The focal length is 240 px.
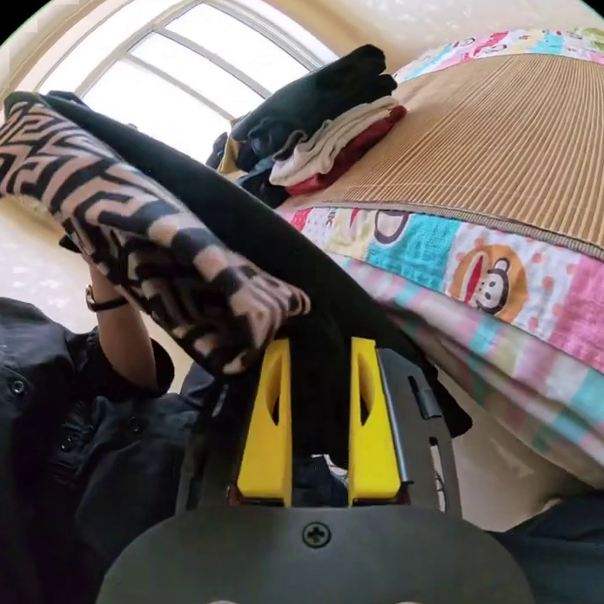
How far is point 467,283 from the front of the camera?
218mm

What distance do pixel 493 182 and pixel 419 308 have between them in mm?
186

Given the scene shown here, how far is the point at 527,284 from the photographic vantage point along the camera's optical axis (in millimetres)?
158

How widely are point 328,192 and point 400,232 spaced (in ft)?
1.03

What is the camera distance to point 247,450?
0.06 metres

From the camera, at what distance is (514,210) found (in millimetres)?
184

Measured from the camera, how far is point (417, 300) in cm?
27.0

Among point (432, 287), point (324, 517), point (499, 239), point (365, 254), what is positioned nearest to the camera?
point (324, 517)

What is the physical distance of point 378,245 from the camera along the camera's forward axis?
34.3 cm

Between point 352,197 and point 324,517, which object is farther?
point 352,197

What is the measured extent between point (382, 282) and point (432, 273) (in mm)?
78

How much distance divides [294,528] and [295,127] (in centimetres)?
65.0

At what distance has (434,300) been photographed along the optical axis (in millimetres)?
251

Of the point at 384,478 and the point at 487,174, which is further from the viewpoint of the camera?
the point at 487,174

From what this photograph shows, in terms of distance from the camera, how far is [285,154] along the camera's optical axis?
0.62m

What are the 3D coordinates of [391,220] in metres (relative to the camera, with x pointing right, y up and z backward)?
(0.124, 0.119, -0.330)

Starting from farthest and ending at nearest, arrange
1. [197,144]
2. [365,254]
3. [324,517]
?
[197,144] > [365,254] > [324,517]

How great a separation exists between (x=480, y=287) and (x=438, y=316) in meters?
0.06

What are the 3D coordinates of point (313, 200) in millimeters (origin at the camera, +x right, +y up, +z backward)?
(27, 260, -606)

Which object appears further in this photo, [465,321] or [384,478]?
[465,321]

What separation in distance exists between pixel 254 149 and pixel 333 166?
0.26 metres

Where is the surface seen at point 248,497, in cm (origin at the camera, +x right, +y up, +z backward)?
(-1.6, -5.1, -5.1)

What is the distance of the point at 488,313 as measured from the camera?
194 millimetres
